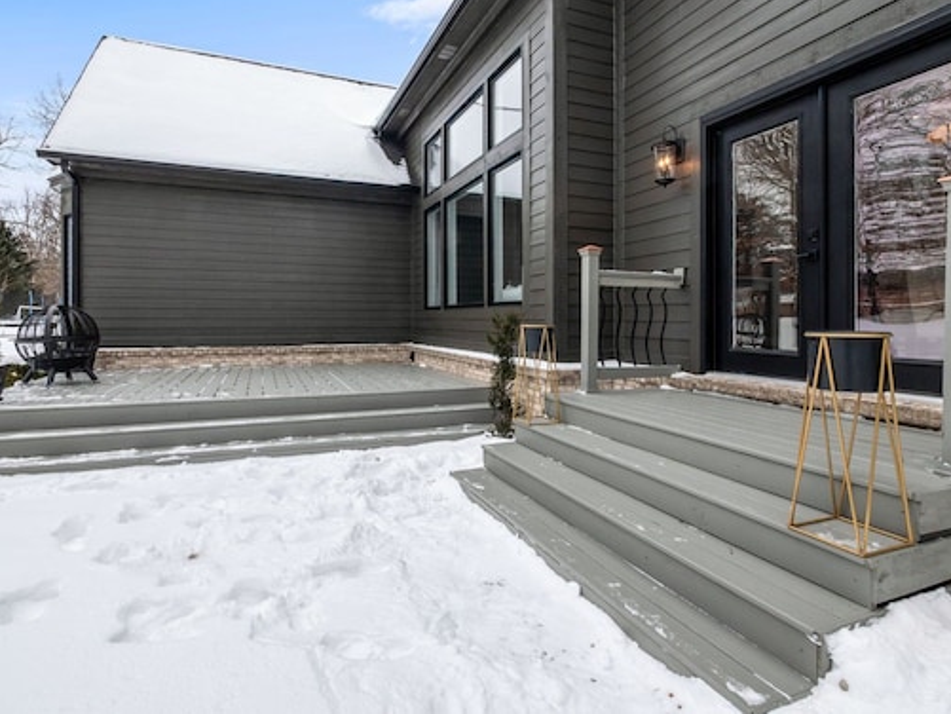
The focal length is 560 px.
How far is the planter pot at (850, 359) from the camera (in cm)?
184.1
